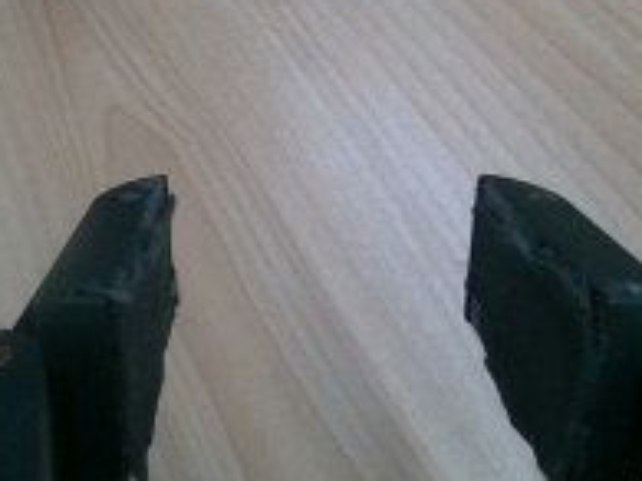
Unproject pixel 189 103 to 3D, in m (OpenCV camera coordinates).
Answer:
(-0.039, -0.040, 0.206)

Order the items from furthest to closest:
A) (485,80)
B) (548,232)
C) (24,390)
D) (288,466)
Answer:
(485,80) > (288,466) > (548,232) > (24,390)

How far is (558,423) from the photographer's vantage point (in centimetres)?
8.4

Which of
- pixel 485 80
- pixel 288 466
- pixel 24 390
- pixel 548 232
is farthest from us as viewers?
pixel 485 80

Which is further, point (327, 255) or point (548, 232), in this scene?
point (327, 255)

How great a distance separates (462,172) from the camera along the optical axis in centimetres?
19.1

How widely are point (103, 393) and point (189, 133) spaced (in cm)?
13.8

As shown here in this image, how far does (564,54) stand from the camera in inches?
7.94

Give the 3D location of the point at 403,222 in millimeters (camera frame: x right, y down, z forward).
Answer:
(21, -5, 187)

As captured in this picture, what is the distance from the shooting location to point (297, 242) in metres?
0.187

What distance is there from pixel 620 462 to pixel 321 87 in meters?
0.144

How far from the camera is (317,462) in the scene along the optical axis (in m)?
0.166

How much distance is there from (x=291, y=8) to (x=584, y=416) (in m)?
0.167

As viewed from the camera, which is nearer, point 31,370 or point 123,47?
point 31,370

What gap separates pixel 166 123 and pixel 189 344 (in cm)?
6.6

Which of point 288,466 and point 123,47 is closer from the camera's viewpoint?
point 288,466

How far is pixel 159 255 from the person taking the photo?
8.7 centimetres

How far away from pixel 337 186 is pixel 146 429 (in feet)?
0.386

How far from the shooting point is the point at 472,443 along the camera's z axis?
0.544ft

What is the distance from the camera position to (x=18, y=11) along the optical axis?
0.738 ft

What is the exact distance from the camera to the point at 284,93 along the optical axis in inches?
8.04

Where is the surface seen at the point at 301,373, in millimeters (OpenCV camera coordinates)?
(-5, 32, 174)

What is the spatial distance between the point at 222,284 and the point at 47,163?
0.067 meters
